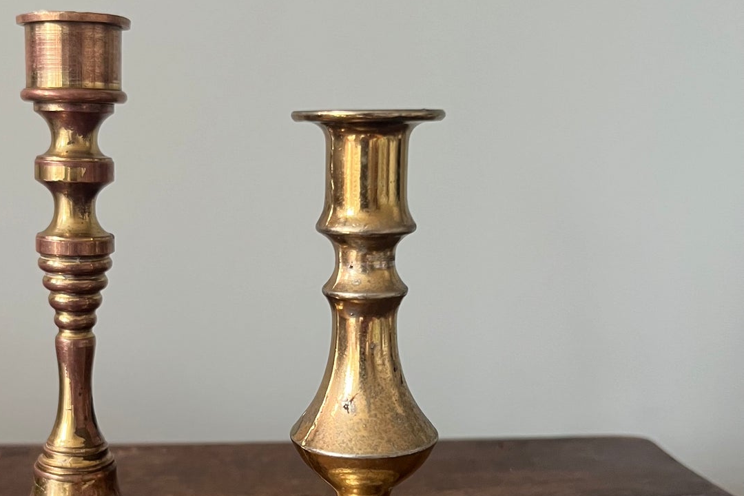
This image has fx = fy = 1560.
How far apart, point to point, are the candle socket rim seen at (368, 116) and the brass candlestick seen at (76, 465)?
Answer:
5.8 in
Find how much deeper the spot at (661, 483) is than the candle socket rim seen at (368, 116) in this image.
Answer:
7.6 in
Which is the more distant of the spot at (378, 306) and the spot at (282, 490)?
Answer:
the spot at (282, 490)
What's the depth of the brass candlestick seen at (76, 465) in this frame?
Answer:
18.9 in
